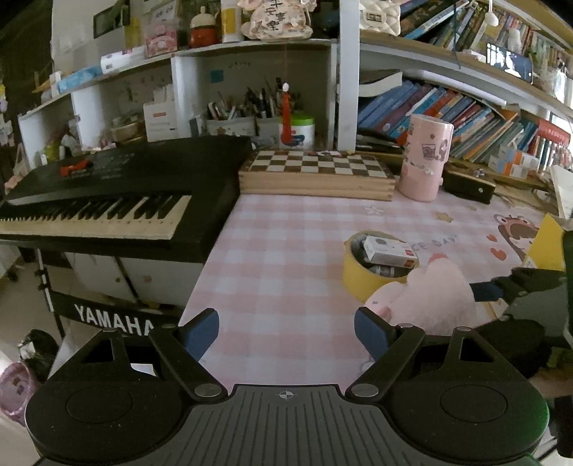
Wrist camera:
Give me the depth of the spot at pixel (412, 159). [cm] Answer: The distance between the lens and the spot at pixel (412, 159) is 46.0 centimeters.
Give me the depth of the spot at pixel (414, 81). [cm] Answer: The distance between the lens and the spot at pixel (414, 81) is 54.4 centimeters.
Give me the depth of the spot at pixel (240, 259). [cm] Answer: The distance between the lens and the spot at pixel (240, 259) is 35.4 centimeters.
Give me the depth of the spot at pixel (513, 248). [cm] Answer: The distance between the lens and the spot at pixel (513, 248) is 36.6 centimeters.
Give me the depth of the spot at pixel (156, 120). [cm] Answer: The distance between the lens and the spot at pixel (156, 120) is 65.2 centimeters.
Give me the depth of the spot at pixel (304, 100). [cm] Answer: The distance between the lens and the spot at pixel (304, 100) is 74.4 centimeters.
